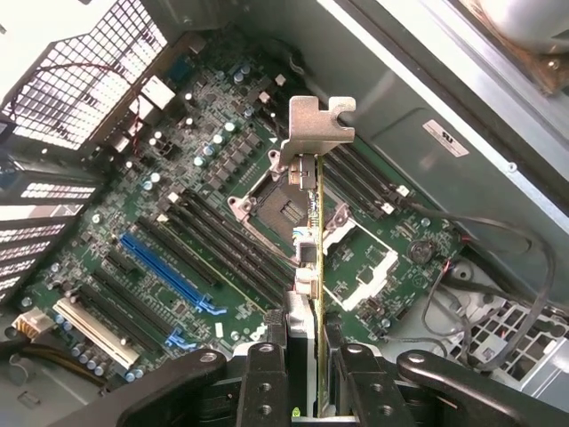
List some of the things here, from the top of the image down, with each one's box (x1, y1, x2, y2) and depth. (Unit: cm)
- black cable: [461, 246, 569, 313], 34.3 cm
- black cable: [421, 264, 500, 367], 33.1 cm
- black cable: [442, 277, 528, 305], 34.2 cm
- black cable: [20, 348, 105, 386], 30.9 cm

